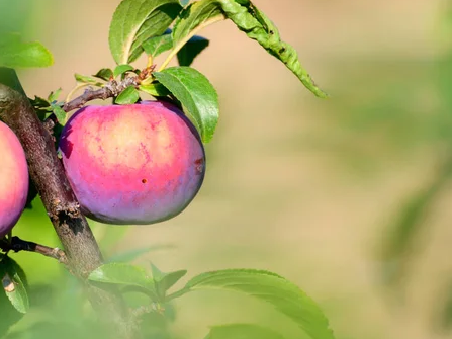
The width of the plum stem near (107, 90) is 5mm.
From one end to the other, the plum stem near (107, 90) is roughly 35mm.
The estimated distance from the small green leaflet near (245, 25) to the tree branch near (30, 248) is 103mm.
